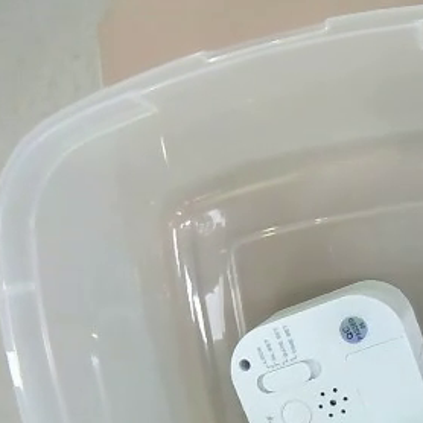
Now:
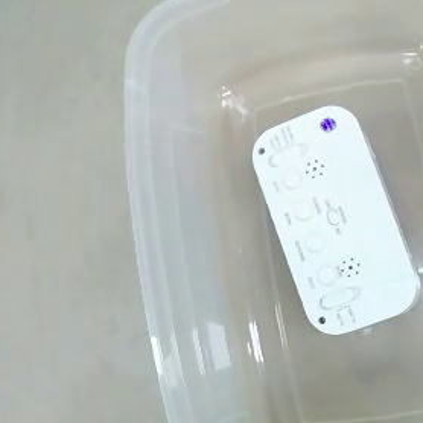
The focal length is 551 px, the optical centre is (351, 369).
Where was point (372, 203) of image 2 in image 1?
out of view
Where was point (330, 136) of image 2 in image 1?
[358, 350]
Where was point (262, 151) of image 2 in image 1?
[246, 365]
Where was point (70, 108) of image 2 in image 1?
[50, 97]
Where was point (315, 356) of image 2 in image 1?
out of view
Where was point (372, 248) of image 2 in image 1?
out of view
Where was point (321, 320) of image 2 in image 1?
out of view
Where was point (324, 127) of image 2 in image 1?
[348, 333]
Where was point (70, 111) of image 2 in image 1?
[50, 100]
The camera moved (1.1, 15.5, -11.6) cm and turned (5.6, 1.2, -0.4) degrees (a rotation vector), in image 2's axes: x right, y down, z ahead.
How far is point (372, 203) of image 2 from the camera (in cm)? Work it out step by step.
Same point in image 1: out of view, so can't triangulate
Depth ≈ 31.9 cm
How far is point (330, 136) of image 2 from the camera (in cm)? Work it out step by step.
Same point in image 1: (358, 350)
Lens distortion: too large to triangulate
Depth ≈ 31.5 cm
